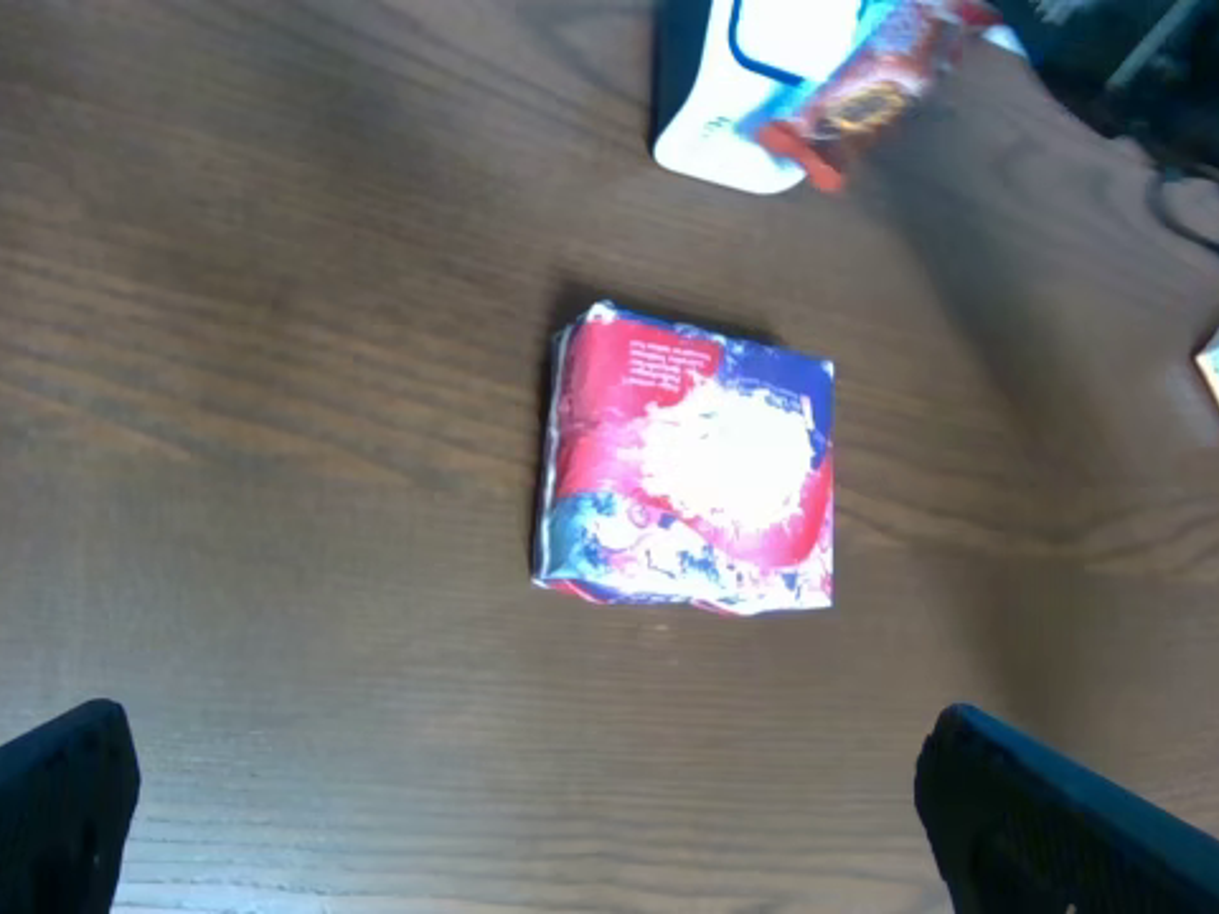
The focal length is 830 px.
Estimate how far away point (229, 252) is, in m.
0.35
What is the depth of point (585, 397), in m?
0.35
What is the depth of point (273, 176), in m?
0.36
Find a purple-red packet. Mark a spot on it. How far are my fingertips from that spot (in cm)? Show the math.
Where the fingertips would meet: pixel (514, 750), depth ~ 9.5 cm
Purple-red packet: pixel (686, 445), depth ~ 34.5 cm
Forward = object depth - fingertip depth = 34.5 - 9.5 = 25.0 cm
Right of the fingertips ~ 6.9 cm
Down from the fingertips ~ -3.9 cm
Distance = sqrt(forward**2 + right**2 + down**2) = sqrt(25.0**2 + 6.9**2 + (-3.9)**2) = 26.2 cm
